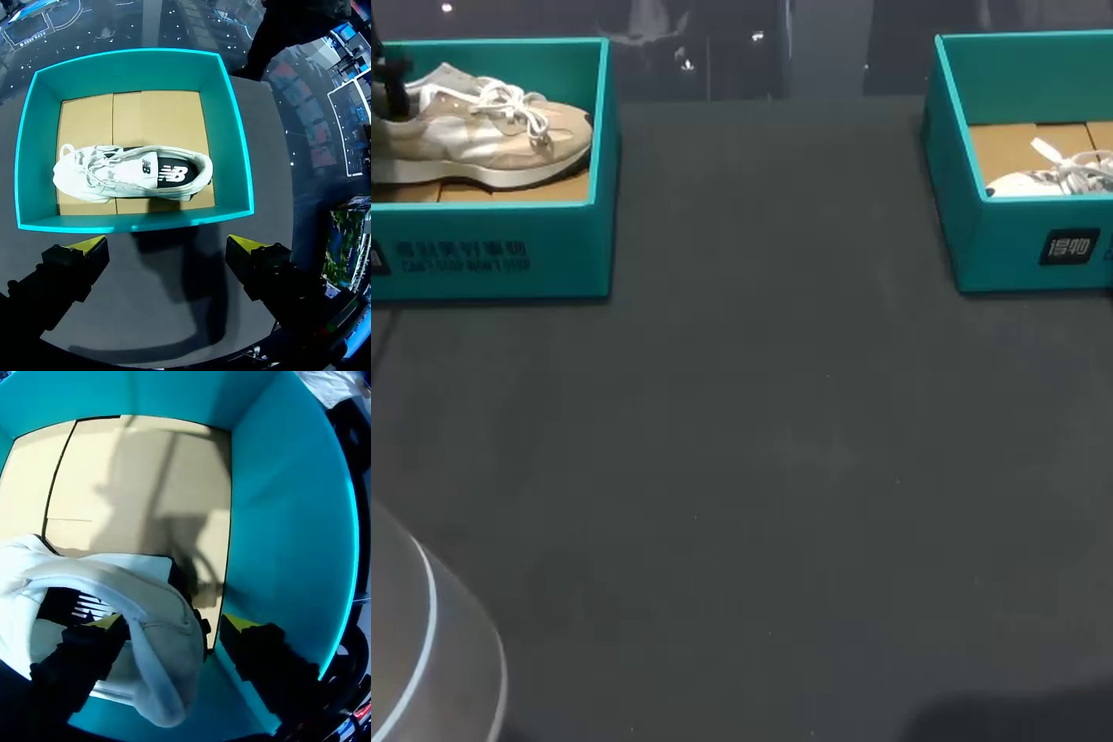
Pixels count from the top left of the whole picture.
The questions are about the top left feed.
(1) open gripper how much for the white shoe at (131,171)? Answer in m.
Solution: 0.074
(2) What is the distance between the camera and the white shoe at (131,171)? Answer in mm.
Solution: 240
